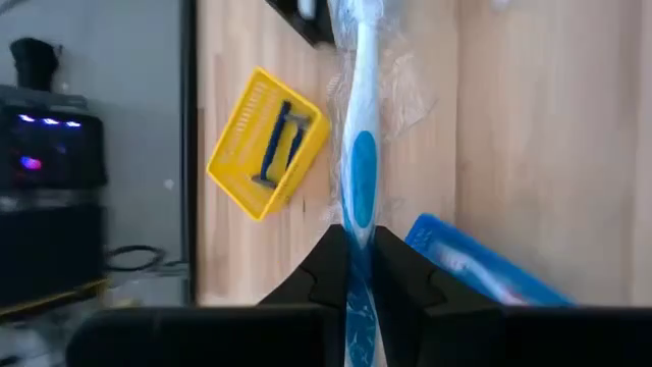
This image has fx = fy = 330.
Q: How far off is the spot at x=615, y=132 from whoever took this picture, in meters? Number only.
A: 0.272
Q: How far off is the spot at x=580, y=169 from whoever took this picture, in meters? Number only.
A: 0.284
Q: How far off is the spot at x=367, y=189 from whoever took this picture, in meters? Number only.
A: 0.107
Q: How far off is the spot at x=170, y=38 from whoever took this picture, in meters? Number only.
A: 0.544
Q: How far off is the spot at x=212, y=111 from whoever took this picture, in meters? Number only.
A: 0.498
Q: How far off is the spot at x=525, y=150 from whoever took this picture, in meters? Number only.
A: 0.304
